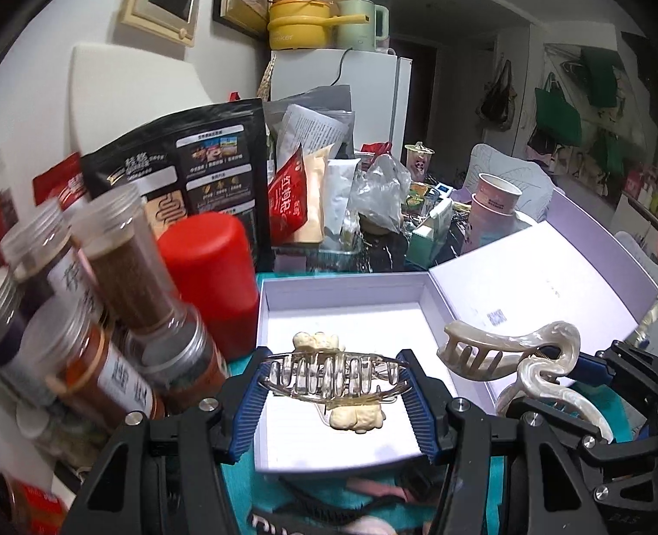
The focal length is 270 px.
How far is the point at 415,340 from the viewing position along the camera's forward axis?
32.0cm

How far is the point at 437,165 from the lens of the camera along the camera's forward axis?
3.068 metres

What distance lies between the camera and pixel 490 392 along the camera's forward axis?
0.660ft

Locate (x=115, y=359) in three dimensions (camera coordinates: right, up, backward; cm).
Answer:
(-13.6, -5.6, -12.0)

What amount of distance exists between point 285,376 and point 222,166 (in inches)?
11.27

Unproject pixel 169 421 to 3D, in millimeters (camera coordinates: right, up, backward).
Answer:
(-54, -50, -66)

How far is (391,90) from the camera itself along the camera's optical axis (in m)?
0.801

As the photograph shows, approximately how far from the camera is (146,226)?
0.504 feet

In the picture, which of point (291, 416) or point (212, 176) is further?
point (212, 176)

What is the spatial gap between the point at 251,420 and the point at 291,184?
359 mm

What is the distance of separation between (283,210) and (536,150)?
1936 mm

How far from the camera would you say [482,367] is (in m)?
0.121

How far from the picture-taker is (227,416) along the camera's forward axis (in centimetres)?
7.0

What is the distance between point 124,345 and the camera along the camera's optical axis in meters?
0.164

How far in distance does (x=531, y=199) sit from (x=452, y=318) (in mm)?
545

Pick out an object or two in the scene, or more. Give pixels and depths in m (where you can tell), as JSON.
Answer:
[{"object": "black pouch", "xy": [176, 163], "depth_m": 0.256}, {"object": "red canister", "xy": [207, 280], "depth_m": 0.222}, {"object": "open lilac box", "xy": [263, 319]}]

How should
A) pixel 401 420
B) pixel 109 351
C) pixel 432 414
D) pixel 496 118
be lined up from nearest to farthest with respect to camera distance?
1. pixel 432 414
2. pixel 109 351
3. pixel 401 420
4. pixel 496 118

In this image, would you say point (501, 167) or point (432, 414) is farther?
point (501, 167)
